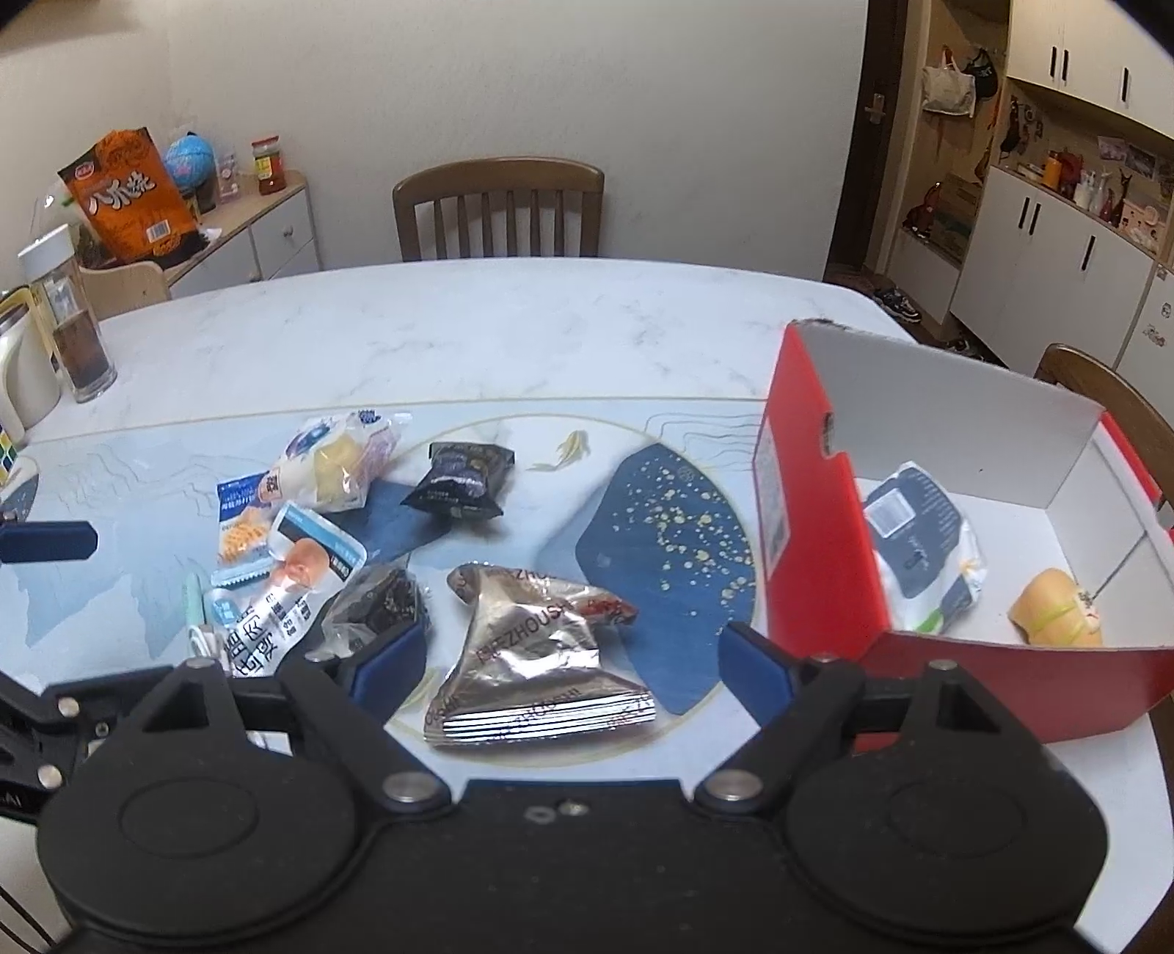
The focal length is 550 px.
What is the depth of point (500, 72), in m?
0.89
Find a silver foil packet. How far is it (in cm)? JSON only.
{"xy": [536, 661], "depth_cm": 21.2}
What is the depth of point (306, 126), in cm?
90.9
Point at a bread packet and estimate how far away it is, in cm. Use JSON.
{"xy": [331, 470], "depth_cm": 28.6}
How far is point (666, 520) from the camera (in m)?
0.32
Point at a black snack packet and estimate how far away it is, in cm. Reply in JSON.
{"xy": [459, 481], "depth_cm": 29.8}
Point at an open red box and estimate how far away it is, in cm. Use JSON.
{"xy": [815, 558], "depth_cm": 21.3}
